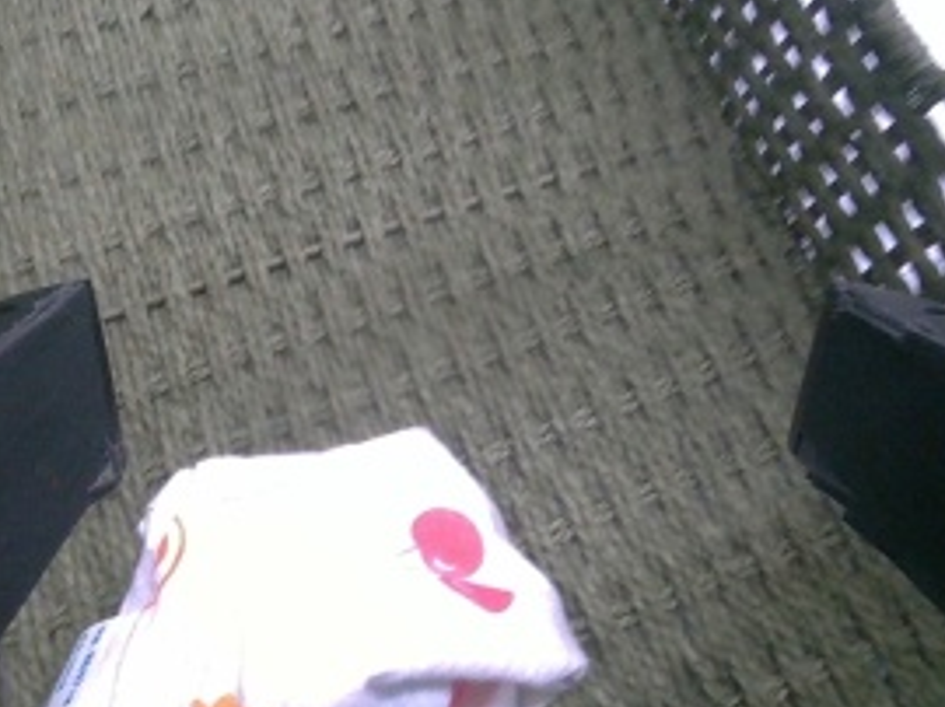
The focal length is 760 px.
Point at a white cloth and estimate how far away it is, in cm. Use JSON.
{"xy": [351, 656], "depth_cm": 12.9}
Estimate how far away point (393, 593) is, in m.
0.142
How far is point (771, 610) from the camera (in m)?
0.196
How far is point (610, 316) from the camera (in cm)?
21.8
